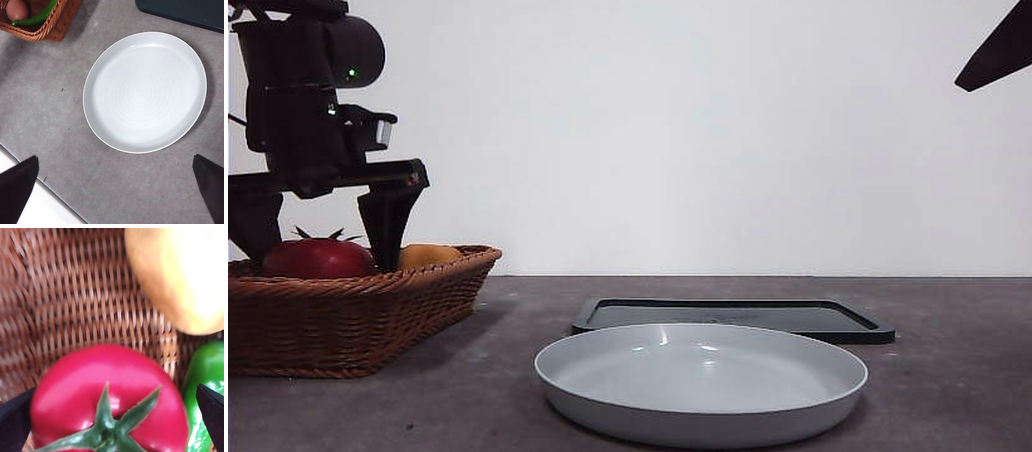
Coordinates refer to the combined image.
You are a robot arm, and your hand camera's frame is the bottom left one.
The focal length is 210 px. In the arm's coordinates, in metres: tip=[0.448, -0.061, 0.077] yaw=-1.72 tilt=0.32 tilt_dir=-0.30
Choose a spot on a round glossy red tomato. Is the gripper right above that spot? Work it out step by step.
Round glossy red tomato: at (106, 402)
Spot straight below the gripper: (120, 391)
Offset right in the picture ≈ -0.008 m
Offset up in the picture ≈ 0.005 m (measured parallel to the ground, though from here the point appears below the landing spot)
Picture right, in the arm's axes = (cos(yaw), sin(yaw)) = (cos(-1.72), sin(-1.72)) = (-0.149, -0.989)
Picture up, in the arm's axes = (-sin(yaw), cos(yaw)) = (0.989, -0.149)
Move = offset right × picture right + offset up × picture up = -0.008 × (-0.149, -0.989) + 0.005 × (0.989, -0.149) = (0.006, 0.007) m
Goal = tip + move = (0.448, -0.061) + (0.006, 0.007) = (0.454, -0.054) m
Distance to move = √(0.006² + 0.007²) = 0.009 m
Lined up (within 0.02 m)? 0.009 < 0.02, so yes
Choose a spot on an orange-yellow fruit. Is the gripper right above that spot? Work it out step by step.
Orange-yellow fruit: at (194, 275)
Spot straight below the gripper: (120, 391)
Offset right in the picture ≈ 0.036 m
Offset up in the picture ≈ 0.063 m
Picture right, in the arm's axes = (cos(yaw), sin(yaw)) = (cos(-1.72), sin(-1.72)) = (-0.149, -0.989)
Picture up, in the arm's axes = (-sin(yaw), cos(yaw)) = (0.989, -0.149)
Move = offset right × picture right + offset up × picture up = 0.036 × (-0.149, -0.989) + 0.063 × (0.989, -0.149) = (0.057, -0.045) m
Goal = tip + move = (0.448, -0.061) + (0.057, -0.045) = (0.505, -0.106) m
Distance to move = √(0.057² + (-0.045)²) = 0.073 m
Lined up (within 0.02 m)? 0.073 ≥ 0.02, so no
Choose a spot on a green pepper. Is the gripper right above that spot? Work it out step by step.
Green pepper: at (212, 381)
Spot straight below the gripper: (120, 391)
Offset right in the picture ≈ 0.058 m
Offset up in the picture ≈ 0.004 m
Picture right, in the arm's axes = (cos(yaw), sin(yaw)) = (cos(-1.72), sin(-1.72)) = (-0.149, -0.989)
Picture up, in the arm's axes = (-sin(yaw), cos(yaw)) = (0.989, -0.149)
Move = offset right × picture right + offset up × picture up = 0.058 × (-0.149, -0.989) + 0.004 × (0.989, -0.149) = (-0.005, -0.058) m
Goal = tip + move = (0.448, -0.061) + (-0.005, -0.058) = (0.443, -0.119) m
Distance to move = √((-0.005)² + (-0.058)²) = 0.058 m
Lined up (within 0.02 m)? 0.058 ≥ 0.02, so no
